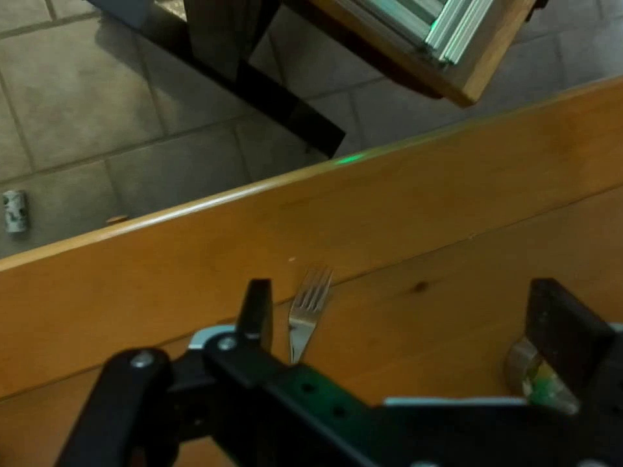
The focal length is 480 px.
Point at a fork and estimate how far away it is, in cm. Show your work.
Position in the image: (310, 297)
Edge pixels: (290, 346), (323, 267)
Apparent size = √((323 - 290)² + (346 - 267)²) = 86 px
Real size ≈ 6.6 cm
Depth = focal length × real size / apparent size = 480 × 6.6 / 86 = 36.8 cm
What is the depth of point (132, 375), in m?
0.101
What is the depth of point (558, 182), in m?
0.383
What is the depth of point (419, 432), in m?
0.079
